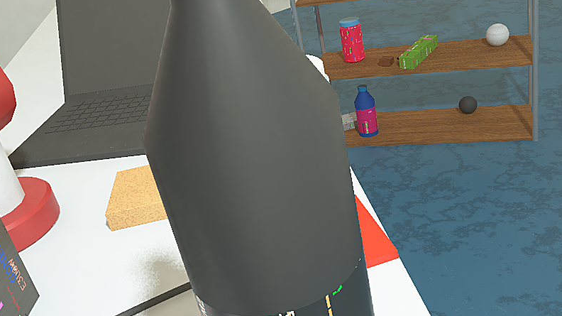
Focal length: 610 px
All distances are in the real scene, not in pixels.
Please estimate how far point (8, 260) lies from point (449, 160). Answer: 145.7 cm
Which one is more distant from the lens: point (8, 260) or point (251, 296)? Answer: point (8, 260)
In terms of depth, which comes first from the camera: point (185, 230) or point (41, 162)? Answer: point (185, 230)
Tell me if point (136, 238) is nearer to the camera than 110 cm. Answer: yes
Where along the depth axis is point (449, 160), counting from the camera? Answer: 179.3 cm
